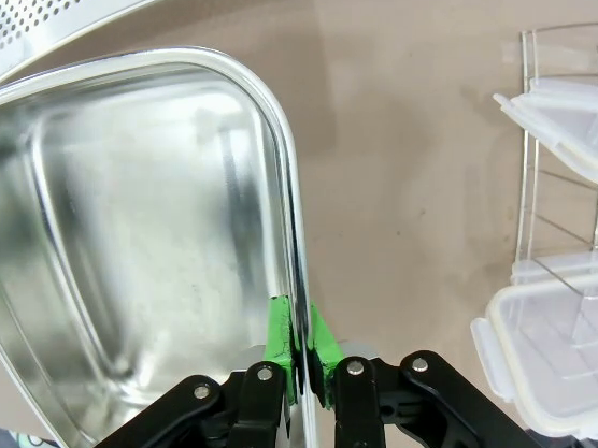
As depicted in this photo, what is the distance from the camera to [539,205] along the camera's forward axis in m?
0.295

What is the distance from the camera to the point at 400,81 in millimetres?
277

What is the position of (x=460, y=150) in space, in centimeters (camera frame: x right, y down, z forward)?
(12.8, -5.9, 28.8)

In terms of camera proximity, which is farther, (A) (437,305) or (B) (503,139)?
(A) (437,305)

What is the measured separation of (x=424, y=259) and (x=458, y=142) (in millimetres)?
100

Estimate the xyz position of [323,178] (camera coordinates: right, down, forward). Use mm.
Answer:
(18, -35, 297)

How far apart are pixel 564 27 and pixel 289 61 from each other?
0.808 feet

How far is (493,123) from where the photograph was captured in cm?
28.1

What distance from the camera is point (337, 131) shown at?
28.8cm

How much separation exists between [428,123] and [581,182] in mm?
160

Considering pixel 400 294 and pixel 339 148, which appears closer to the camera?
pixel 339 148

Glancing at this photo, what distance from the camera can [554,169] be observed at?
0.940ft

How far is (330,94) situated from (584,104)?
23.1cm

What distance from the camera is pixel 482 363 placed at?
309 mm

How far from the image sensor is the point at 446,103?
11.02 inches

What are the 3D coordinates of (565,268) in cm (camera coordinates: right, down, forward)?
(25.0, 4.0, 30.6)

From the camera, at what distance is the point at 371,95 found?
281 mm

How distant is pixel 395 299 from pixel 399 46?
0.672ft

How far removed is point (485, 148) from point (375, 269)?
13.4 cm

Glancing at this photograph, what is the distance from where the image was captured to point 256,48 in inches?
10.83
